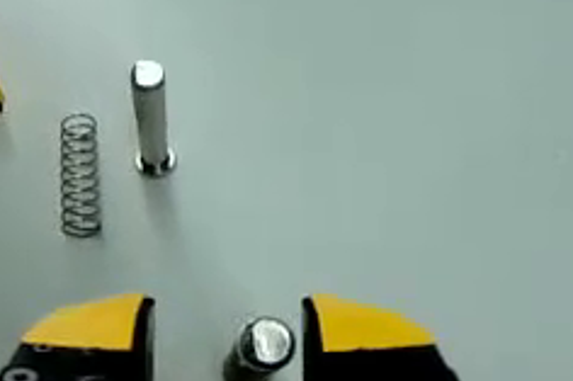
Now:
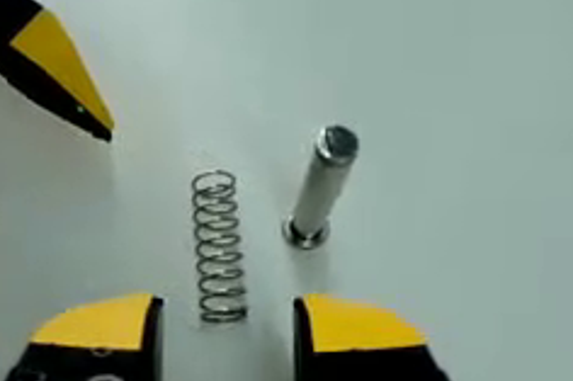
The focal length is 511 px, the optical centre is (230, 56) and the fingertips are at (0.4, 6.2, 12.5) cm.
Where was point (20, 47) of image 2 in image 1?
out of view
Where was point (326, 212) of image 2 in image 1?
[169, 145]
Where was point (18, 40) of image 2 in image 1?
out of view
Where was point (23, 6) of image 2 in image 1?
out of view
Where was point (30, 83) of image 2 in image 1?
out of view
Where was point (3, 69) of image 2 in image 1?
out of view
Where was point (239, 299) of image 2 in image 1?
[94, 217]
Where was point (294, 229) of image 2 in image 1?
[144, 160]
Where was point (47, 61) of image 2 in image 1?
out of view
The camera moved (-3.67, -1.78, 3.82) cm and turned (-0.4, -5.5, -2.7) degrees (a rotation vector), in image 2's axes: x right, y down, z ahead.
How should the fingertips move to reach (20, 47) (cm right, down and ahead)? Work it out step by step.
Same point in image 1: out of view, so can't triangulate
Estimated depth ≈ 16.4 cm
Right of the camera ≈ -7.1 cm
Down from the camera ≈ -0.3 cm
From the fingertips = (right, down, depth) - fingertips = (-7.1, -0.3, 16.4) - (0.4, 6.2, 12.5) = (-7.5, -6.5, 3.9) cm
If I closed now, would that point be between the fingertips? no
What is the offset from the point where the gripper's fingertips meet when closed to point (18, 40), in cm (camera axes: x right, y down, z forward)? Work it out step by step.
Same point in image 1: out of view, so can't triangulate
Estimated depth ≈ 16.5 cm
Right of the camera ≈ -7.3 cm
Down from the camera ≈ -0.6 cm
From the fingertips = (right, down, depth) - fingertips = (-7.3, -0.6, 16.5) - (0.4, 6.2, 12.5) = (-7.7, -6.8, 4.0) cm
If I closed now, would that point be between the fingertips? no
